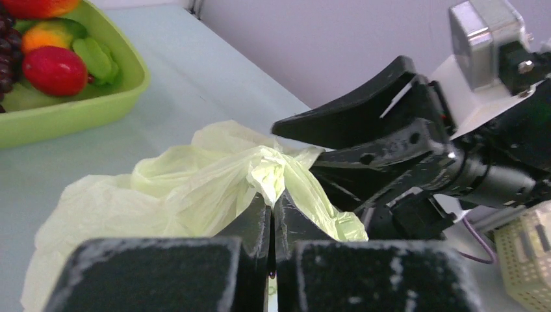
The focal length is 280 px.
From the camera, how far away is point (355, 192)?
0.214 meters

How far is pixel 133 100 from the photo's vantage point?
1.405 ft

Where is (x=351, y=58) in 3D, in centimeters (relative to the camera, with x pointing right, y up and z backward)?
(19.1, 25.2, -71.6)

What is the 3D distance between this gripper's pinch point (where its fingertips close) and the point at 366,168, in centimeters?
7.6

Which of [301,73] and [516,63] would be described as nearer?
[516,63]

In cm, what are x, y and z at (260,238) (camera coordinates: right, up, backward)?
(-0.5, -2.3, -8.0)

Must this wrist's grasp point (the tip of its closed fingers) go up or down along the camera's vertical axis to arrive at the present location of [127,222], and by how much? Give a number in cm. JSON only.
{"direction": "down", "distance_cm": 2.4}

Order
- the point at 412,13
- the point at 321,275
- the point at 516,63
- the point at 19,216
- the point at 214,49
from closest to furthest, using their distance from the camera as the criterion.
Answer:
the point at 321,275
the point at 516,63
the point at 19,216
the point at 412,13
the point at 214,49

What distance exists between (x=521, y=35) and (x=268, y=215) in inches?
6.01

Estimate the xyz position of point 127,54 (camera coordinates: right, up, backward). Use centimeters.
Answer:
(-25.7, 17.4, -47.4)

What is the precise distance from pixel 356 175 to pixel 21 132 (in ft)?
1.301

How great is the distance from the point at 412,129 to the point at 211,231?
13.3 centimetres

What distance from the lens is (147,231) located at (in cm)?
17.4

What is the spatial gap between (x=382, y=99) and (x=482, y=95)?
6.7 centimetres

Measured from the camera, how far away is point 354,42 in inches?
27.36

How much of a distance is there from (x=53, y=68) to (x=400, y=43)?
671 millimetres

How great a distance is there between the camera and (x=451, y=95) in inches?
7.11

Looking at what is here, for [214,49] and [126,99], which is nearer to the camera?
[126,99]

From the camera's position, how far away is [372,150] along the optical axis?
0.187 m

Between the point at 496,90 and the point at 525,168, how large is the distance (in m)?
0.103

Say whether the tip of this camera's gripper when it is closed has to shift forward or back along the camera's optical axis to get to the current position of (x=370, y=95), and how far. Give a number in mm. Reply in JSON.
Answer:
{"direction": "forward", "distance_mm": 65}

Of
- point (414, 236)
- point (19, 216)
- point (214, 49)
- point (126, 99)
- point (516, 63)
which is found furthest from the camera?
point (214, 49)

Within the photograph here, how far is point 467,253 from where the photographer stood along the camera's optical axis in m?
0.663

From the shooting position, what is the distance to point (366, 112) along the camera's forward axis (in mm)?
223

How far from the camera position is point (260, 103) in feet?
2.201

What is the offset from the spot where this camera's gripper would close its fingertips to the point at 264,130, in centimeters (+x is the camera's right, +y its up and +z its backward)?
(-2.6, 7.6, -46.5)

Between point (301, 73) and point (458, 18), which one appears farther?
point (301, 73)
